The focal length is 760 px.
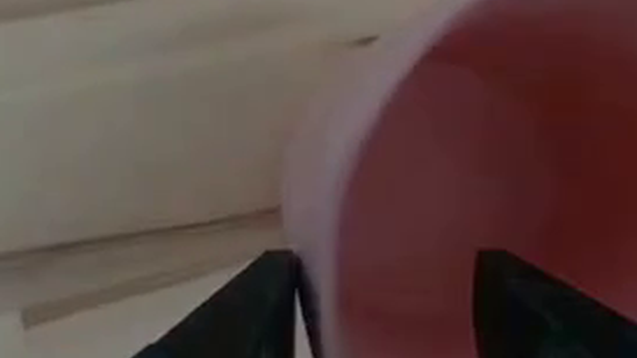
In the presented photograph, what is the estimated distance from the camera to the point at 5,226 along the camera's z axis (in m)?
0.180

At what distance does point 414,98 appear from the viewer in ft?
0.572

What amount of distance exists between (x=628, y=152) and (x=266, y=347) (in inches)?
4.06

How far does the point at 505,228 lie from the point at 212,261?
7.2cm

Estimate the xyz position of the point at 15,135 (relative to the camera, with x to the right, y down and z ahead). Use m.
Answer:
(-0.071, -0.010, 0.178)

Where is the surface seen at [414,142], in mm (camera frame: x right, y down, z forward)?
(23, -9, 176)

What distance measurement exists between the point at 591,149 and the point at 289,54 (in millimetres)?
75

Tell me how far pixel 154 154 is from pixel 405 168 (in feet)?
0.200

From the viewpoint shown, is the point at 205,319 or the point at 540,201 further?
the point at 540,201

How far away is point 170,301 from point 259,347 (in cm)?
11.9

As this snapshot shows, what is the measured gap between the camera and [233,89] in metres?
0.185

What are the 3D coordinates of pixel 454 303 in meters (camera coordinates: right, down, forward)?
(0.032, 0.029, 0.179)

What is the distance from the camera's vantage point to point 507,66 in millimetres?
164

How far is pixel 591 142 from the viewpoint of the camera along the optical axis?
161 millimetres

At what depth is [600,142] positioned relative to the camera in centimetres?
15.9

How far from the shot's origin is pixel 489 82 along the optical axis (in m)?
0.172

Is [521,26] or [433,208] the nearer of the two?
[521,26]

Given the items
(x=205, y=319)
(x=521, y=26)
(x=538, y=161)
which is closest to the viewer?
(x=205, y=319)

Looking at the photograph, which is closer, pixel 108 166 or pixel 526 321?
pixel 526 321

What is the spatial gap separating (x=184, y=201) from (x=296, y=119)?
34mm

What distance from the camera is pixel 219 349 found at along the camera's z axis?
7.3cm

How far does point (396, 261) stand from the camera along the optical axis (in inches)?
7.01

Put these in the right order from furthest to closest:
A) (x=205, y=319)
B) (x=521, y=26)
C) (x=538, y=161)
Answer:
(x=538, y=161), (x=521, y=26), (x=205, y=319)
